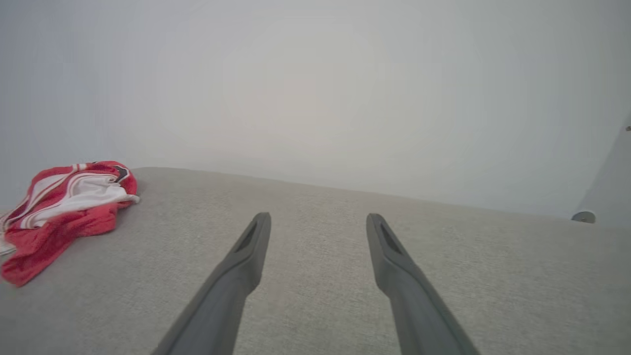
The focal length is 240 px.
Behind the spot at pixel (191, 283), at a greater camera distance, sits the spot at pixel (172, 46), by 0.314 metres.
The Euclidean distance from the spot at pixel (583, 208) to the spot at pixel (167, 226) measures 0.718 metres.
The distance from the camera to the spot at pixel (583, 208) comes out to 0.435 metres.
The spot at pixel (192, 325) is at a depth of 0.059 metres.
Seen from the camera, the spot at pixel (494, 94) lies at a depth of 0.404 metres.
The image puts the spot at pixel (167, 226) at a depth of 0.335 metres.
